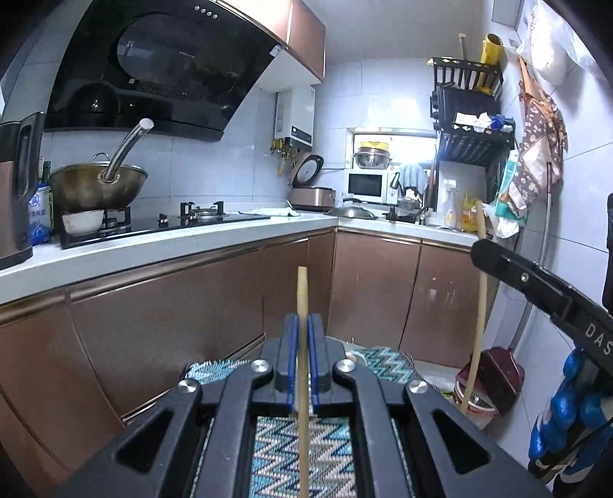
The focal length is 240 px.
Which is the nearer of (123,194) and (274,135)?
(123,194)

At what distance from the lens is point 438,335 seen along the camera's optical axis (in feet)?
3.413

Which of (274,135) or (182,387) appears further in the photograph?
(274,135)

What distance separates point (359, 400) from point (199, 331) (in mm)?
572

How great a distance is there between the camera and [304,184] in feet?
5.640

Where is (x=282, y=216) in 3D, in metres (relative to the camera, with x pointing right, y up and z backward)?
(-0.089, 0.173, -0.969)

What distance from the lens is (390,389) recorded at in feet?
0.222

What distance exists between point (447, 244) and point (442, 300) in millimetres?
282

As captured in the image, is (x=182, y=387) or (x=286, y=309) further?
(x=286, y=309)

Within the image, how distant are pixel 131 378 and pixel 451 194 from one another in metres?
1.784

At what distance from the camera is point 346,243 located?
1213mm

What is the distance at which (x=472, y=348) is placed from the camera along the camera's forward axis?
95.0cm

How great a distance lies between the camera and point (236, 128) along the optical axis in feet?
3.892

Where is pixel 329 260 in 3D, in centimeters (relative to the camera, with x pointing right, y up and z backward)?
(13.5, -1.1, -121.5)

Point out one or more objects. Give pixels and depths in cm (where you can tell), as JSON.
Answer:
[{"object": "counter", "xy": [153, 245], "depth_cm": 39.5}, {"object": "wall rack", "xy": [466, 75]}, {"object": "wok", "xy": [98, 188]}]

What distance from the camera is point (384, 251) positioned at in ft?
3.667

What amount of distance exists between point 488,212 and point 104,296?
4.310 feet

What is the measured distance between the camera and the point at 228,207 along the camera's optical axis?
4.175 ft
